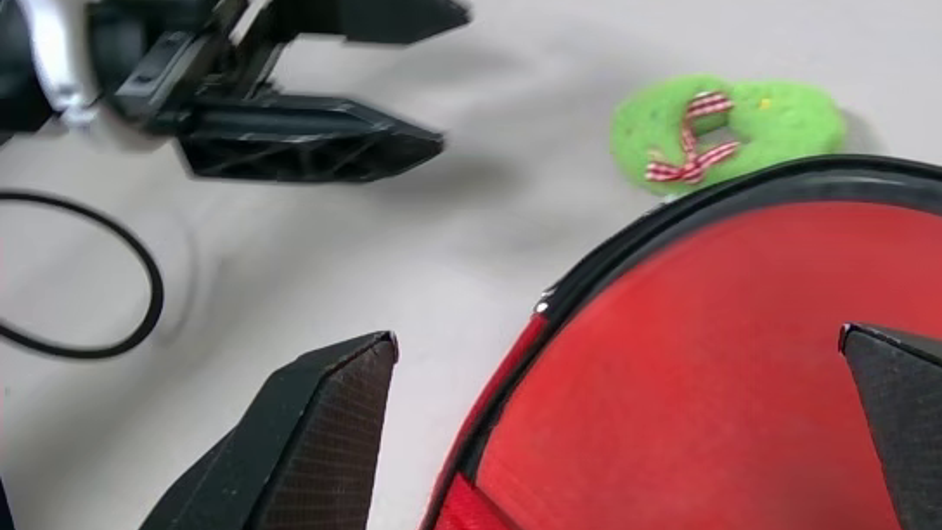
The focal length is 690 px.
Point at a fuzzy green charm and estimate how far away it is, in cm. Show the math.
Pixel: (679, 129)
Endpoints: (613, 154), (827, 95)
Size in the image = sqrt((827 - 613)**2 + (154 - 95)**2) = 222 px
True size ~ 7.9 cm
Distance = focal length * true size / size in the image = 690 * 7.9 / 222 = 24.6 cm
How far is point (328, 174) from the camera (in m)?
0.22
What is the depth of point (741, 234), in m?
0.21
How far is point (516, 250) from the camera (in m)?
0.27
